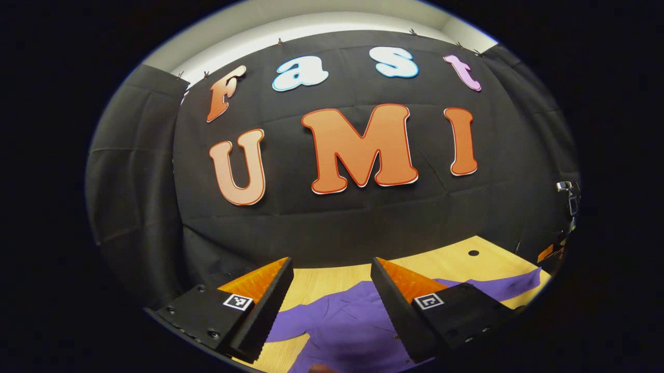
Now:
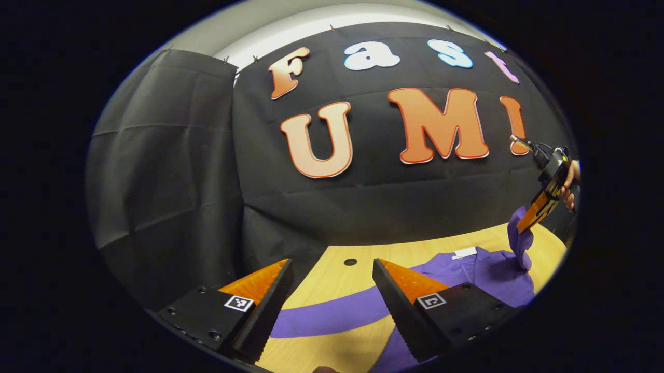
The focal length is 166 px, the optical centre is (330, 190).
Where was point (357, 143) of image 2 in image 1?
[271, 172]
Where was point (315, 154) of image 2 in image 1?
[235, 182]
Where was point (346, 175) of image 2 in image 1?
[262, 204]
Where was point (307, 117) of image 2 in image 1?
[229, 144]
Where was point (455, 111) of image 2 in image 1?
[377, 133]
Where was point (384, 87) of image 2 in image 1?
[303, 110]
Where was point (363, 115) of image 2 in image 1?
[278, 142]
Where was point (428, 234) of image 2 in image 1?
[353, 261]
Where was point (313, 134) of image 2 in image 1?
[233, 162]
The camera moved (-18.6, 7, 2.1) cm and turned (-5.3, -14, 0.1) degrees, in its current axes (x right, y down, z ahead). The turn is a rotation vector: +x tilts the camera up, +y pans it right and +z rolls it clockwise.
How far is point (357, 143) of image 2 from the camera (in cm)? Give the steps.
In image 1: (271, 172)
Lens distortion: too large to triangulate
Depth by eye ≈ 62.8 cm
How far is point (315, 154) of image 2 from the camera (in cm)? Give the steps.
In image 1: (235, 182)
Lens distortion: too large to triangulate
Depth by eye ≈ 70.3 cm
